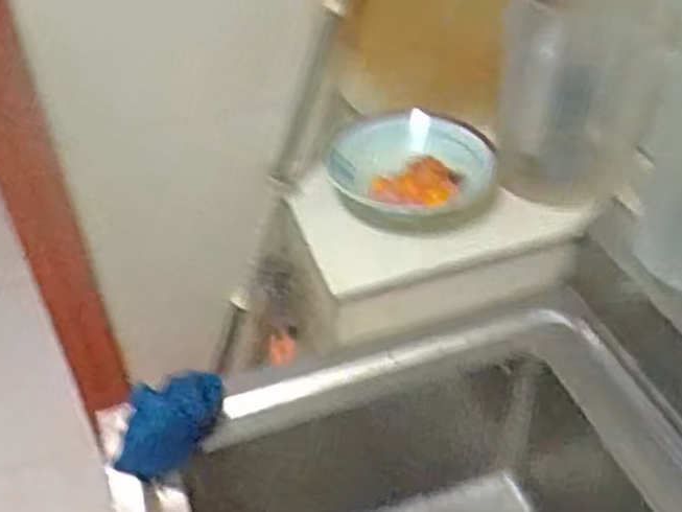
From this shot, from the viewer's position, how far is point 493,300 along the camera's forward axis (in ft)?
2.993

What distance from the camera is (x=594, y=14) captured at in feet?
2.624

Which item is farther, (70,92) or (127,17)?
(70,92)

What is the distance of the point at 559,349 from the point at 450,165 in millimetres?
253

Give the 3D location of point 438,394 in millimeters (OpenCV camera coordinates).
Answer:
(109, 155, 865)

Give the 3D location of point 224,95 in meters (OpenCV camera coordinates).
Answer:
(-0.150, -0.206, 1.001)

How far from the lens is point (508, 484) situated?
3.225 feet

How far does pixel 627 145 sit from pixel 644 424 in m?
0.358

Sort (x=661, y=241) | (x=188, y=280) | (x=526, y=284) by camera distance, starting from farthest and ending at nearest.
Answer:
(x=188, y=280) → (x=526, y=284) → (x=661, y=241)

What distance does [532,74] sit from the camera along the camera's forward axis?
87.8 centimetres

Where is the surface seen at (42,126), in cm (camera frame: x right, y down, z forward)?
(-33.8, -14.6, 88.6)

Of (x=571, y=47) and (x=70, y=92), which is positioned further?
(x=70, y=92)

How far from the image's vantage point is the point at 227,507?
89.1 cm

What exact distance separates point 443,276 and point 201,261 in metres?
0.480

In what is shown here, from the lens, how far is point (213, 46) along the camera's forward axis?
957 millimetres

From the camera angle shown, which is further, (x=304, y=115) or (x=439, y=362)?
(x=304, y=115)

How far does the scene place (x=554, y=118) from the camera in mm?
937

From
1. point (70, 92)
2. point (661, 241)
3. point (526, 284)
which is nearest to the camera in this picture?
point (661, 241)

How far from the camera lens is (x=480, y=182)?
92.6 centimetres

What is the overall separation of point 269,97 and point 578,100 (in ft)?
1.230

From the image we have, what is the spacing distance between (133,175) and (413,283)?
513 millimetres

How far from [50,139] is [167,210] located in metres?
0.321

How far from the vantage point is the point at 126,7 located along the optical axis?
3.049 ft
